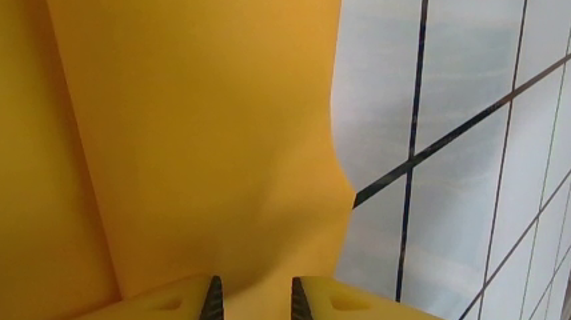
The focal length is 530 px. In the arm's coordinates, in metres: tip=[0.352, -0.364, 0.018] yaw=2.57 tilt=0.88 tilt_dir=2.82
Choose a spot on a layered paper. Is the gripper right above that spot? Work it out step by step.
Layered paper: pixel (158, 52)
Spot straight below the gripper: (237, 290)
Error right in the picture ≈ -0.015 m
Error up in the picture ≈ 0.046 m
Picture right, in the arm's axes = (cos(yaw), sin(yaw)) = (cos(2.57), sin(2.57)) = (-0.841, 0.541)
Picture up, in the arm's axes = (-sin(yaw), cos(yaw)) = (-0.541, -0.841)
Move = error right × picture right + error up × picture up = -0.015 × (-0.841, 0.541) + 0.046 × (-0.541, -0.841) = (-0.012, -0.047) m
Goal = tip + move = (0.352, -0.364) + (-0.012, -0.047) = (0.340, -0.411) m
Length of the move = √((-0.012)² + (-0.047)²) = 0.049 m
Lined up (within 0.02 m)? 0.049 ≥ 0.02, so no
